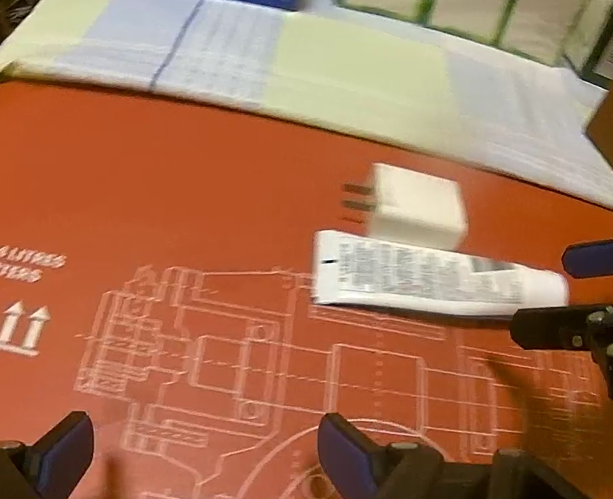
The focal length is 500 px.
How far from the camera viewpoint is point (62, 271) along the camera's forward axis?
0.218m

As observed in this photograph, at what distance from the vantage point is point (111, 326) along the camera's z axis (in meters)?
0.208

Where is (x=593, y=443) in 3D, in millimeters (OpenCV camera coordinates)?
(163, 97, 226)

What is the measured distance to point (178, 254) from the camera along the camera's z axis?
238 mm

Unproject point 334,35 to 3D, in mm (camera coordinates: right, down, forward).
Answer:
(29, -176, 388)

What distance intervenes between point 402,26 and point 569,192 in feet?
0.685

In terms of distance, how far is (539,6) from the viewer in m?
0.406

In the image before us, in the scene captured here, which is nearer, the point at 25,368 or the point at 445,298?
the point at 25,368

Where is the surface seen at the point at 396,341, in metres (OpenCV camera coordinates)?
(0.044, 0.043, 0.235)

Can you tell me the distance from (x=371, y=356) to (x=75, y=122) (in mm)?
221

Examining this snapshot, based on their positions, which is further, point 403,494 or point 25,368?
point 25,368

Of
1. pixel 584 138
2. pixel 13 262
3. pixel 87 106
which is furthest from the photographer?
pixel 584 138

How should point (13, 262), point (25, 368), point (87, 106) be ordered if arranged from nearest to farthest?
point (25, 368), point (13, 262), point (87, 106)

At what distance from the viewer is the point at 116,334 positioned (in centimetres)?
20.6

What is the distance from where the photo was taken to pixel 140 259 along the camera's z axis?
9.13 inches

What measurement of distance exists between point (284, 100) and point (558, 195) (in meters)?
0.210

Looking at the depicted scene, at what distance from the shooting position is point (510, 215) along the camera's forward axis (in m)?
0.310

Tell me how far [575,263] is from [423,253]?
0.287 feet

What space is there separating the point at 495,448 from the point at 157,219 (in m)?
0.204

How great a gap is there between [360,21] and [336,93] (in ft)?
0.412

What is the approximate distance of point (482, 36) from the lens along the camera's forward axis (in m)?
0.442

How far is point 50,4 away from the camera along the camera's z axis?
353 mm

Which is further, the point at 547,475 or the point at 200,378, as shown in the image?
the point at 200,378
